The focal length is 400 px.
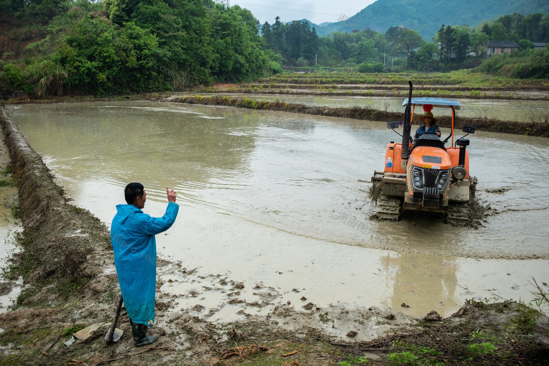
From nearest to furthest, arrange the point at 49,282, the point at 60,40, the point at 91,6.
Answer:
the point at 49,282
the point at 60,40
the point at 91,6

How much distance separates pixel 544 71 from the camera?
37.8m

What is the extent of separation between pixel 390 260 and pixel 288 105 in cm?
2055

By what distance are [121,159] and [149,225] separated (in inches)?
382

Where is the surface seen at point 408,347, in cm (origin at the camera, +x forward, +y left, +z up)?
(335, -113, -138)

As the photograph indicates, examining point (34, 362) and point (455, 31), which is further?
point (455, 31)

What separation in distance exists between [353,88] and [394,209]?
32921mm

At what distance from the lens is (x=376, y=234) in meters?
6.86

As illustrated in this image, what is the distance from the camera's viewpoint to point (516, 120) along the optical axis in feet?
57.4

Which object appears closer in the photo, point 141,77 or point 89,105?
point 89,105

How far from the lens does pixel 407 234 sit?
685 centimetres

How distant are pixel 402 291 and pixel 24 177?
9501mm

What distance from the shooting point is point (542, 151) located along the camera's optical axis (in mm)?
13508

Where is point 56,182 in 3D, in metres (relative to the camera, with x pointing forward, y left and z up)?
(10.10, 5.51, 0.01)

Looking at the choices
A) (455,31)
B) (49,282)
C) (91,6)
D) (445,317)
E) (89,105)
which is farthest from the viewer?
(455,31)

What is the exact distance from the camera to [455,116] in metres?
19.3

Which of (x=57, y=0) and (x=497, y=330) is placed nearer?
(x=497, y=330)

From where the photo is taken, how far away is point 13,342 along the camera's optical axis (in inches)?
150

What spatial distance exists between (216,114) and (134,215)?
2114 centimetres

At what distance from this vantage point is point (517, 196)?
29.2 ft

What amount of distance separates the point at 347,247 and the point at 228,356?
3.45 m

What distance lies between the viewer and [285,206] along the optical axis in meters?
8.31

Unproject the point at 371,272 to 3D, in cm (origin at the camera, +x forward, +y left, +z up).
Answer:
(550, -134, -123)
